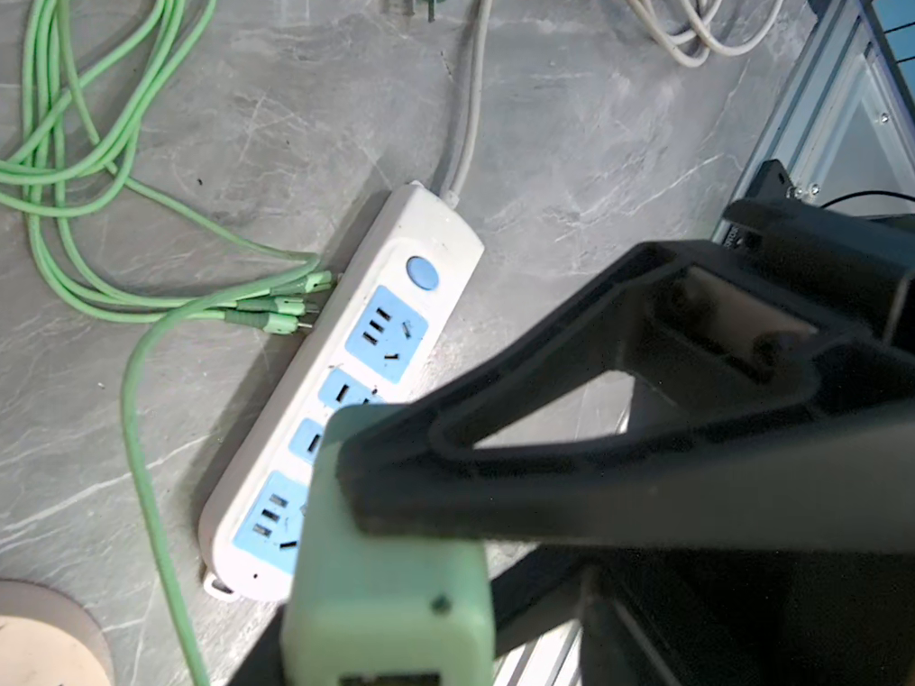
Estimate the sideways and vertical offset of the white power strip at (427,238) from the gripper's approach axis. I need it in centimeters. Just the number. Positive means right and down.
(-0.7, 2.7)

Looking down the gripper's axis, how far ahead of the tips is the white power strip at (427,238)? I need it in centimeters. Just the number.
21.9

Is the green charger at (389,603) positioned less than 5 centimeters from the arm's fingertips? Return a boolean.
True

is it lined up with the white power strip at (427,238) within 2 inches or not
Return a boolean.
True

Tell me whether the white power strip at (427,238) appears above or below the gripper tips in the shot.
Above

